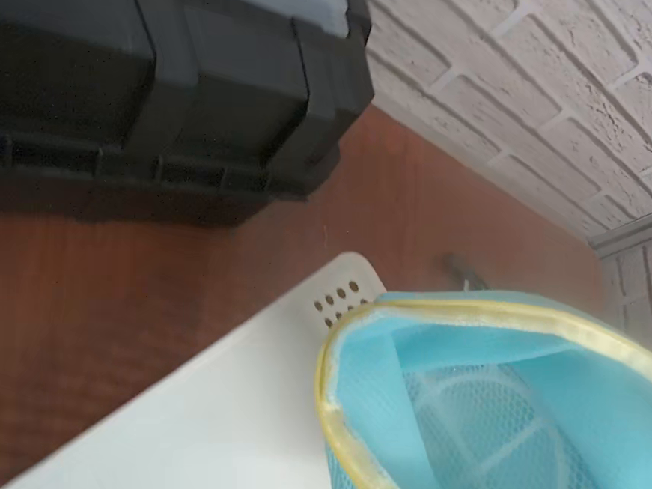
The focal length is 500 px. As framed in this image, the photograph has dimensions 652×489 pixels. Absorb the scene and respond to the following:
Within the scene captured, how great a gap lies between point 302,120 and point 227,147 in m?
0.043

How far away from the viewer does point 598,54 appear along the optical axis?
1.638 feet

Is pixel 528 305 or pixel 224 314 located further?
pixel 224 314

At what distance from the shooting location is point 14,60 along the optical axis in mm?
223

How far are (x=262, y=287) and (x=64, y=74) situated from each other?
210 millimetres

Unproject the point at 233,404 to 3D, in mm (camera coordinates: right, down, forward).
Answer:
(-61, 107, 366)

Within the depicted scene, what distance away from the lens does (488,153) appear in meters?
0.642

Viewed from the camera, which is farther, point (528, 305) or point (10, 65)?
point (10, 65)

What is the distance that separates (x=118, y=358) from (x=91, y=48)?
0.615 ft

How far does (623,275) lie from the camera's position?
0.728 meters

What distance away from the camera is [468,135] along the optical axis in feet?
2.039

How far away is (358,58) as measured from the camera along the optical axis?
0.954 ft

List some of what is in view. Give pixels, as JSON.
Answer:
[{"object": "bag", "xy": [507, 458]}]

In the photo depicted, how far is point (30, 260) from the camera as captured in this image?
345mm

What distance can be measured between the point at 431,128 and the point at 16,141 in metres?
0.457

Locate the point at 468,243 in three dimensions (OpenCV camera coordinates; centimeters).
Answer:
(16.9, 0.0, 57.5)

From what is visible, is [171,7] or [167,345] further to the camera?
[167,345]

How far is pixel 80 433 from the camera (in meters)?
0.320
